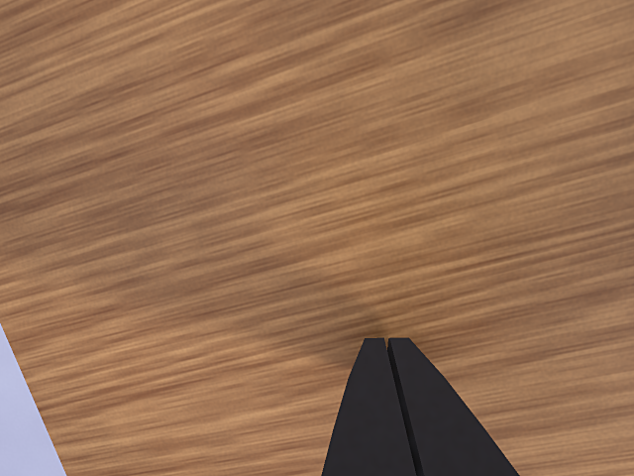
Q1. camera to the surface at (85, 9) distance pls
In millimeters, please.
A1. Depth: 88 mm.

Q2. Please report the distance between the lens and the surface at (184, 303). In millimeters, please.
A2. About 98 mm.

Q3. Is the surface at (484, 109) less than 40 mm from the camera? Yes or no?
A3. no

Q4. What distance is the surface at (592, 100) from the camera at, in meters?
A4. Roughly 0.077 m from the viewpoint.

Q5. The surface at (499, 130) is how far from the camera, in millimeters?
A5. Its depth is about 81 mm.

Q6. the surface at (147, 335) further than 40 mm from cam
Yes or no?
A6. yes

